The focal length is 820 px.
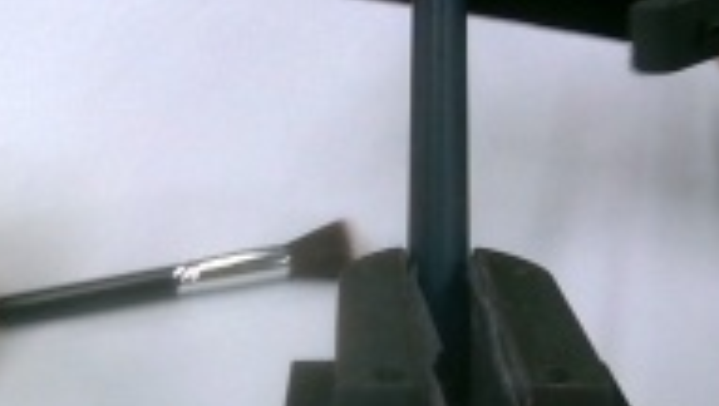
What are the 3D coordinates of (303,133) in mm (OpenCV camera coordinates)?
(-29, -35, 422)

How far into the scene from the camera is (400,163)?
1.324 feet

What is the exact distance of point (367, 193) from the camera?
15.20 inches

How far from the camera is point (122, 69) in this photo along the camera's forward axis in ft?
1.522

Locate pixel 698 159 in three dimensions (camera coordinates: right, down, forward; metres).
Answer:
(0.171, -0.021, 0.414)

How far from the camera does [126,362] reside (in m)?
0.304

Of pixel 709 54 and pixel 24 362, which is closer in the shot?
pixel 709 54

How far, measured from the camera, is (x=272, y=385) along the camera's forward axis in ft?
0.976

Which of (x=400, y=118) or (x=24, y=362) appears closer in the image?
(x=24, y=362)

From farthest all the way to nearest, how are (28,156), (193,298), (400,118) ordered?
(400,118) → (28,156) → (193,298)

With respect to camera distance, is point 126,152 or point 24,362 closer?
point 24,362

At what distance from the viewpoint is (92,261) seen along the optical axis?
1.134 feet

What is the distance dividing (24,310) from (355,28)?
0.276m

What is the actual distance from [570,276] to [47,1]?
371 millimetres

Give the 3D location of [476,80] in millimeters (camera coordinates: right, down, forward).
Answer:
(65, -67, 463)

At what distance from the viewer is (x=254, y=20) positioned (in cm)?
51.1

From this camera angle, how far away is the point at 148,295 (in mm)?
325

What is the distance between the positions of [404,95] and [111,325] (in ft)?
0.685

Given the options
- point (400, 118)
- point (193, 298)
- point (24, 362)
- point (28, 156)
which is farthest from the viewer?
point (400, 118)

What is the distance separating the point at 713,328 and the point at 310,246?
167mm

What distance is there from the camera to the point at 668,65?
0.244m

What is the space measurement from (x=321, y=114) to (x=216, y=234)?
10.5 centimetres

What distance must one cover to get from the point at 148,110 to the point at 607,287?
0.249 meters
